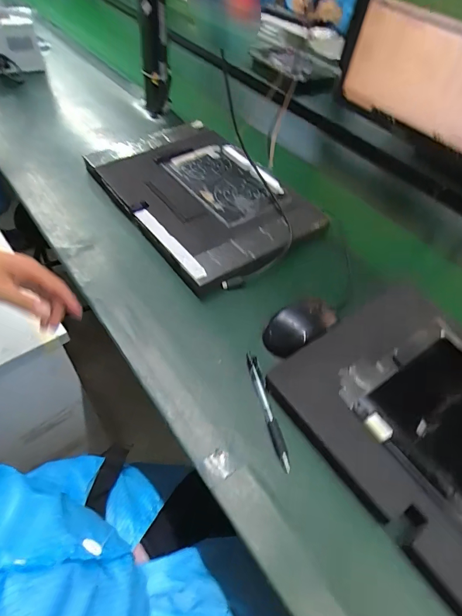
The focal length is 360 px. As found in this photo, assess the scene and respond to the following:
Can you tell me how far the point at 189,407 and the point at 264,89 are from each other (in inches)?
34.28

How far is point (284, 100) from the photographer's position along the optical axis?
2.994 ft

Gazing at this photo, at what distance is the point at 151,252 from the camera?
0.554 metres

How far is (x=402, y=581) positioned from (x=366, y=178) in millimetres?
772

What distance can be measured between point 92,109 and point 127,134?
0.543 feet

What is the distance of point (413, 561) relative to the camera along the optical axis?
1.108 feet

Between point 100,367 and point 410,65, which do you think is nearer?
point 410,65

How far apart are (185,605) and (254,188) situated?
22.91 inches

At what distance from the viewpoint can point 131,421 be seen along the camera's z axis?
96.3 cm

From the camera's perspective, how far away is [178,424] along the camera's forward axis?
402 millimetres

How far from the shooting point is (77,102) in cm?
89.3

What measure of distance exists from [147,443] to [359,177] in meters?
0.846

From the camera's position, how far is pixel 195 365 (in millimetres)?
442

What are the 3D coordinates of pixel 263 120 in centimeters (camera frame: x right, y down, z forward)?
(8.3, -47.9, 93.1)

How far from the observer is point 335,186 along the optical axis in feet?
2.896

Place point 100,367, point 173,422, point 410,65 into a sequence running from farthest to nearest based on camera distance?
point 100,367
point 410,65
point 173,422

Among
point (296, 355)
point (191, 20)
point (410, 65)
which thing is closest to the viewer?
point (296, 355)

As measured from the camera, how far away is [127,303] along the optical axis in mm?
478

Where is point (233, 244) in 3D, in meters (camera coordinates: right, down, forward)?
(0.003, -0.094, 0.540)

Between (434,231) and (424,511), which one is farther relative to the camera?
(434,231)

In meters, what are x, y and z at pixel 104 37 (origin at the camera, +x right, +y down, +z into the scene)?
(-0.379, -0.813, 1.094)

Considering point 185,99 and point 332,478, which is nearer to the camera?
point 332,478

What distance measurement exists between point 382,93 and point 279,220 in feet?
1.325
